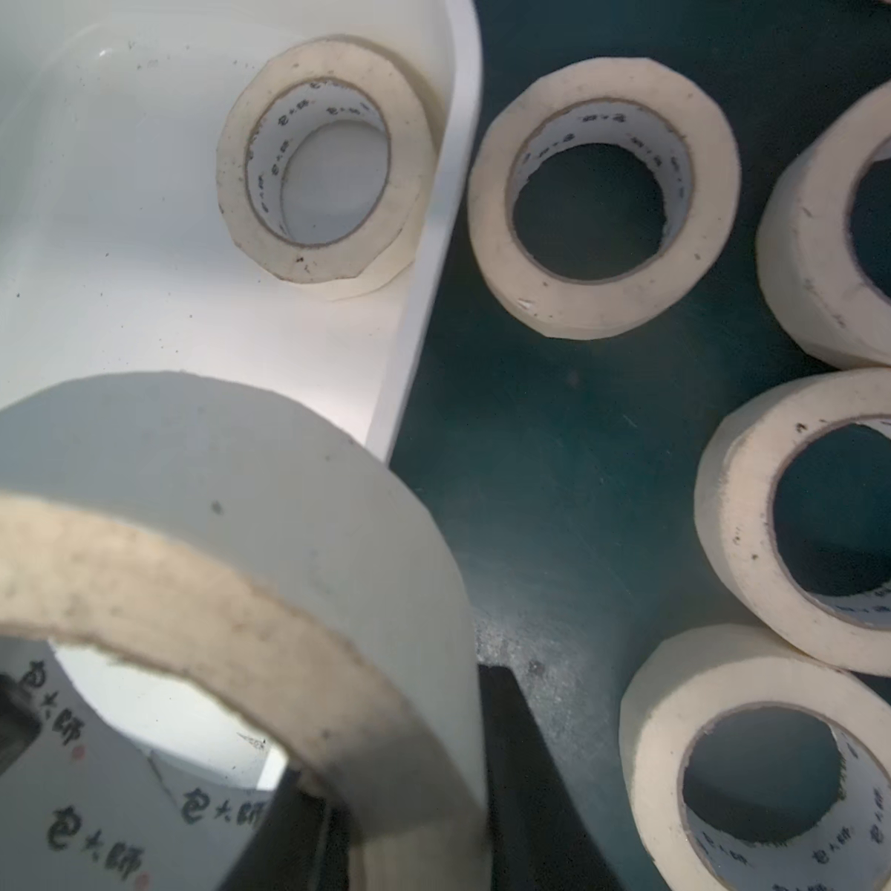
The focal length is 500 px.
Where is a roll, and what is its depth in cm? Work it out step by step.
Location: (622, 103)
Edges: (522, 93), (681, 296)
Size in pixels = √((681 - 522)² + (296 - 93)²) = 258 px
True size ≈ 11.5 cm
Depth = focal length × true size / size in pixels = 500 × 11.5 / 258 = 22.3 cm
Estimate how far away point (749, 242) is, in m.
0.246
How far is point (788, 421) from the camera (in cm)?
21.1
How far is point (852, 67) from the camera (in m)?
0.238
